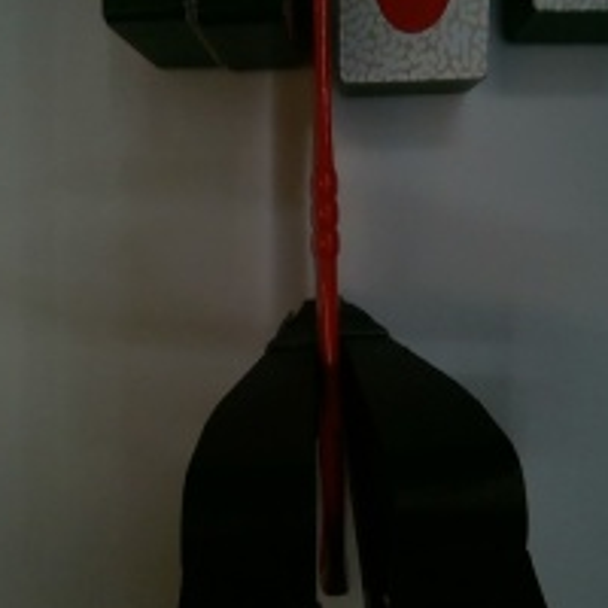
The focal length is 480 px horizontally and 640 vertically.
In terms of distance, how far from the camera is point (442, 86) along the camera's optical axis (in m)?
0.12

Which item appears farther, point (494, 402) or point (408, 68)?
point (494, 402)

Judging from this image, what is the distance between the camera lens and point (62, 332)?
0.500ft

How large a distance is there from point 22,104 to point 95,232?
0.04 m

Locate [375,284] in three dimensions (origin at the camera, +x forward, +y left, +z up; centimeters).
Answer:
(14.2, -2.1, 0.5)

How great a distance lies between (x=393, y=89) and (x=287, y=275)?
50 millimetres

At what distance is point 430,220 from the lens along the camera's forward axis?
0.14 metres

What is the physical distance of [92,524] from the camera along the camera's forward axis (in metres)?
0.16

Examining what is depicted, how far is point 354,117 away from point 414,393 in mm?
72

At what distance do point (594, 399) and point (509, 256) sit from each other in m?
0.04

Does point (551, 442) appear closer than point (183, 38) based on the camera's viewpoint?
No

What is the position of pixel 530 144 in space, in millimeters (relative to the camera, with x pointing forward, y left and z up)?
(135, -65, 34)

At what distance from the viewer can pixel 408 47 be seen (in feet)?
0.37

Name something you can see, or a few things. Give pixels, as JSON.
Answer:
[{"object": "red knife", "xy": [317, 168]}]

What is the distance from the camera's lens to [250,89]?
139 mm

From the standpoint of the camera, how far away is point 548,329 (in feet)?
0.46

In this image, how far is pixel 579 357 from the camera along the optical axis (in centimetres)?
14.0
